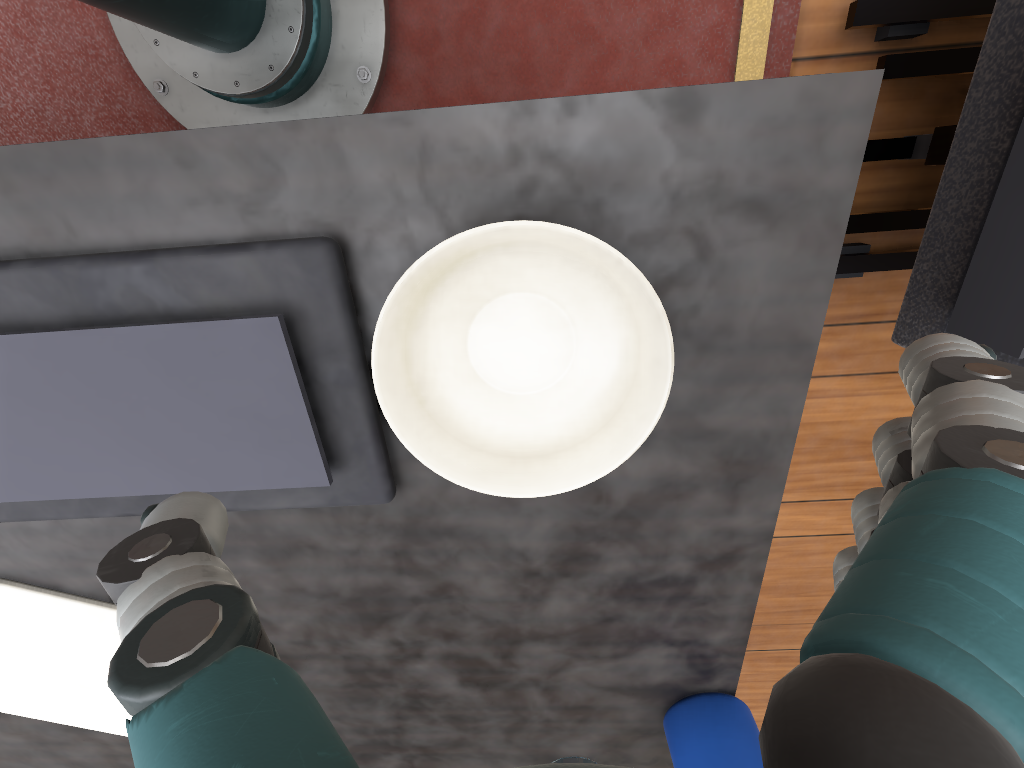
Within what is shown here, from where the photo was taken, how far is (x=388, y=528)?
339mm

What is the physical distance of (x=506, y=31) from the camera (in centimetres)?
78.9

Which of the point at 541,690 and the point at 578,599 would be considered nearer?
the point at 578,599

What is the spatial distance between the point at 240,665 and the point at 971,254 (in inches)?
28.78

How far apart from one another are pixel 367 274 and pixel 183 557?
0.608 ft

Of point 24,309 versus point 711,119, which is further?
point 24,309

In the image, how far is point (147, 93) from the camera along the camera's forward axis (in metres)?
0.838

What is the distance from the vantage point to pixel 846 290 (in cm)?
99.3

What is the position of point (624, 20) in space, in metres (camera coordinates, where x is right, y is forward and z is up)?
(0.197, 0.780, 0.636)

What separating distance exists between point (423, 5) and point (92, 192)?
775 millimetres

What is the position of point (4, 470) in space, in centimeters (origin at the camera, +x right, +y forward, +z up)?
(-31.6, 27.7, -5.4)

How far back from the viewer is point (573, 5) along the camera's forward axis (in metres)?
0.772

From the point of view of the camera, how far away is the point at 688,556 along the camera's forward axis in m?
0.347

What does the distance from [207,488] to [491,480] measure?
0.597ft

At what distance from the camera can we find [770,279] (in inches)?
10.00

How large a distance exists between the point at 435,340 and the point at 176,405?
15.3cm

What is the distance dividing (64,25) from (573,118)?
1129 millimetres

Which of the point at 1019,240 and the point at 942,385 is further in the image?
the point at 1019,240

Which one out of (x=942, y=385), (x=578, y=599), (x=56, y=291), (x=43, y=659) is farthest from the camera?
(x=43, y=659)

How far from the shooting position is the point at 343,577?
1.191 ft

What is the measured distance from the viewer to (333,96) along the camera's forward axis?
810mm

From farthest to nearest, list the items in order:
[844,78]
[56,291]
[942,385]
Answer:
[56,291] > [844,78] > [942,385]

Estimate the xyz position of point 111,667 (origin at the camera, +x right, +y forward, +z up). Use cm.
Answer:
(-7.0, 7.8, -5.0)
